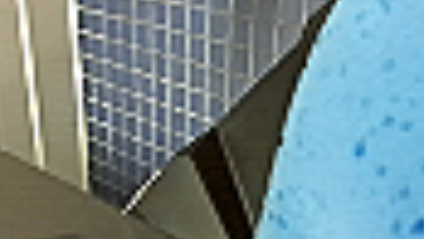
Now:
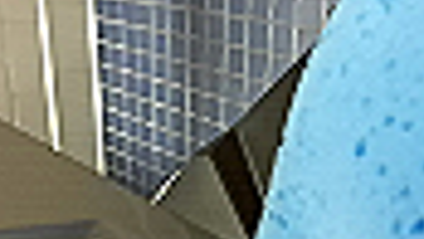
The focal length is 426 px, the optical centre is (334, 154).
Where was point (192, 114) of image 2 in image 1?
[179, 109]
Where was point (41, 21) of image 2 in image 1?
[21, 11]
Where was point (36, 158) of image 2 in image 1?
[18, 173]
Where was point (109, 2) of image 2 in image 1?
out of view
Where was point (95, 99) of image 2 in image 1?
[76, 89]
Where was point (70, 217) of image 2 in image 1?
[53, 232]
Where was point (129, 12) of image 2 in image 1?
[110, 2]
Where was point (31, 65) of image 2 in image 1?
[10, 55]
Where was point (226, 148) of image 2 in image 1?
[207, 149]
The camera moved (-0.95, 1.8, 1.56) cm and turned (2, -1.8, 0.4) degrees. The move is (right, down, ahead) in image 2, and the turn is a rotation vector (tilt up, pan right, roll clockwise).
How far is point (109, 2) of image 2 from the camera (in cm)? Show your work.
Same point in image 1: out of view, so can't triangulate
Estimated depth ≈ 93.8 cm
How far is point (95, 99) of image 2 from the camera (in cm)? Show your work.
Same point in image 1: (76, 89)
Lens distortion: small
With the camera's turn undone = (76, 89) rotated by (-2, 1.8, -0.4) degrees = (95, 107)
Shift in y = 107 - 99 = 8 px, too small to triangulate
Estimated depth ≈ 105.3 cm
